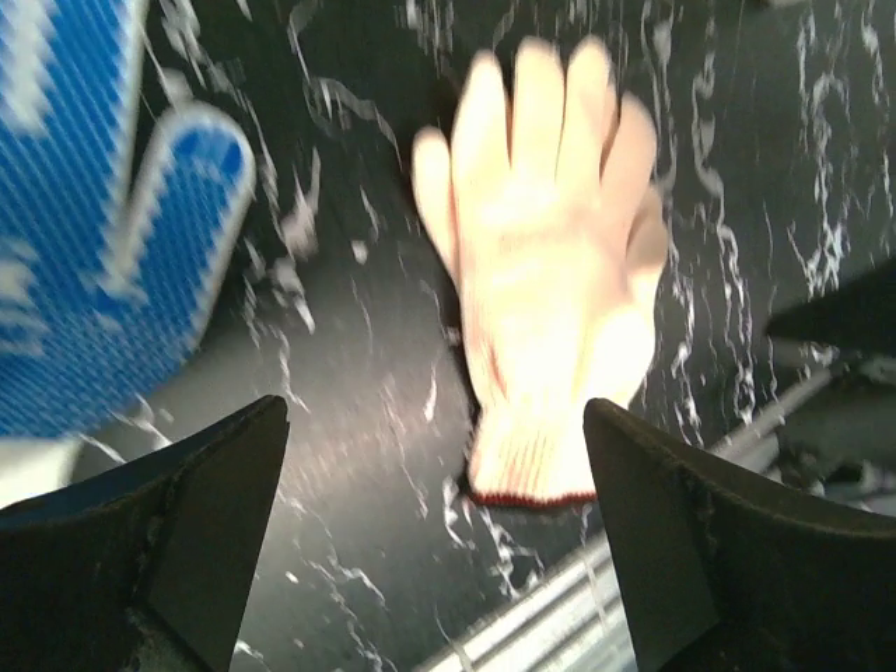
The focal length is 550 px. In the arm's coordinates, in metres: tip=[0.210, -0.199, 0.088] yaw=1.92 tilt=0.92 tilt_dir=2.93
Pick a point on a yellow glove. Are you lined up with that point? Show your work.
Yellow glove: pixel (542, 217)
Going straight down, the gripper lands at: (320, 367)
Offset right in the picture ≈ 0.099 m
Offset up in the picture ≈ 0.061 m
Picture right, in the arm's axes = (cos(yaw), sin(yaw)) = (cos(1.92), sin(1.92)) = (-0.342, 0.940)
Picture up, in the arm's axes = (-sin(yaw), cos(yaw)) = (-0.940, -0.342)
Move = offset right × picture right + offset up × picture up = 0.099 × (-0.342, 0.940) + 0.061 × (-0.940, -0.342) = (-0.091, 0.072) m
Goal = tip + move = (0.210, -0.199) + (-0.091, 0.072) = (0.119, -0.127) m
Distance to move = √((-0.091)² + 0.072²) = 0.116 m
Lined up (within 0.02 m)? 0.116 ≥ 0.02, so no
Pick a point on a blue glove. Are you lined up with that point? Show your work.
Blue glove: pixel (109, 280)
Going straight down, the gripper lands at: (320, 367)
Offset right in the picture ≈ -0.069 m
Offset up in the picture ≈ 0.035 m
Picture right, in the arm's axes = (cos(yaw), sin(yaw)) = (cos(1.92), sin(1.92)) = (-0.342, 0.940)
Picture up, in the arm's axes = (-sin(yaw), cos(yaw)) = (-0.940, -0.342)
Move = offset right × picture right + offset up × picture up = -0.069 × (-0.342, 0.940) + 0.035 × (-0.940, -0.342) = (-0.009, -0.077) m
Goal = tip + move = (0.210, -0.199) + (-0.009, -0.077) = (0.201, -0.276) m
Distance to move = √((-0.009)² + (-0.077)²) = 0.078 m
Lined up (within 0.02 m)? 0.078 ≥ 0.02, so no
